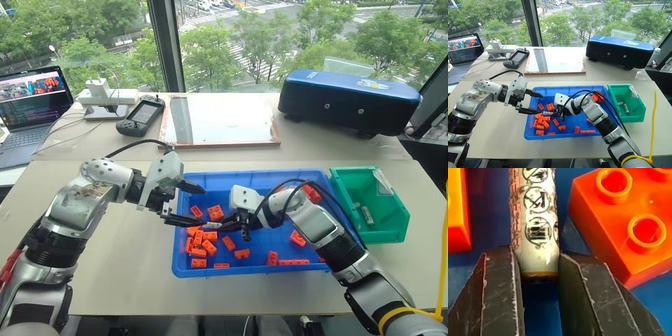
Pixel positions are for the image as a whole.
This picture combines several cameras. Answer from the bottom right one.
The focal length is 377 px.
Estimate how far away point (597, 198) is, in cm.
9.6
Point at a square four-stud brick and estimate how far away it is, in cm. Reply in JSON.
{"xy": [648, 212], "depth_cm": 9.5}
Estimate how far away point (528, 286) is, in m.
0.112
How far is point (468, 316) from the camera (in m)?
0.076
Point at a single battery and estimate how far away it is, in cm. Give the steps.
Position in the image: (531, 210)
Edge pixels: (510, 197), (555, 196)
Span in the image = √((555 − 510)² + (197 − 196)²) = 45 px
Physical span ≈ 1.3 cm
Depth = focal length × physical span / span in the image = 377 × 1.3 / 45 = 10.9 cm
